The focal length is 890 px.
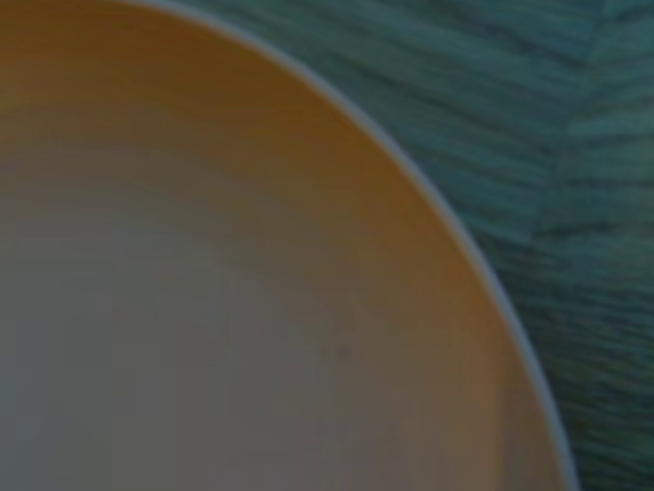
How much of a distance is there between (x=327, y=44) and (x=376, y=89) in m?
0.013

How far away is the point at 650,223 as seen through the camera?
145mm

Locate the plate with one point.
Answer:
(124, 337)

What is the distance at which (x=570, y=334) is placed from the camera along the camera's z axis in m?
0.150

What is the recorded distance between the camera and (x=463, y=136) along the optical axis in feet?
0.505

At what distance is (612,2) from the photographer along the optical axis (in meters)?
0.146

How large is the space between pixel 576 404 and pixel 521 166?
0.040 m

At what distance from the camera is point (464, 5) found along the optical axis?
0.153 m

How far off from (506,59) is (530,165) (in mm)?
19

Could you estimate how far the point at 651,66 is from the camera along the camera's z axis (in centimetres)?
14.5

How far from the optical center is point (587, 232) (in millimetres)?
148

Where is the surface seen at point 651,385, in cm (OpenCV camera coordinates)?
(5.2, 2.2, 14.6)

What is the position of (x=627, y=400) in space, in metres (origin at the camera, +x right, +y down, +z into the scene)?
(0.048, 0.025, 0.147)

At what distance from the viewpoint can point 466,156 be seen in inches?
6.06
